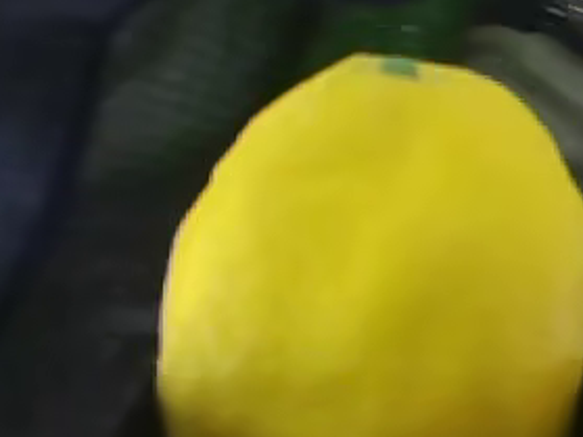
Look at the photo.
Input: So how far away from us is the lemon seen at (381,354) in this picture? Reply in plain English.
Output: From the lens, the lemon seen at (381,354) is about 92 millimeters away.
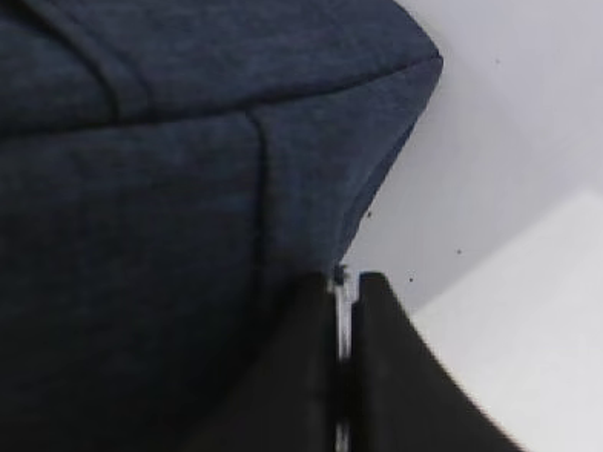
Input: So how far away from us is point (537,164) in this picture? Reply in plain English.
Output: From the lens, point (537,164) is about 167 millimeters away.
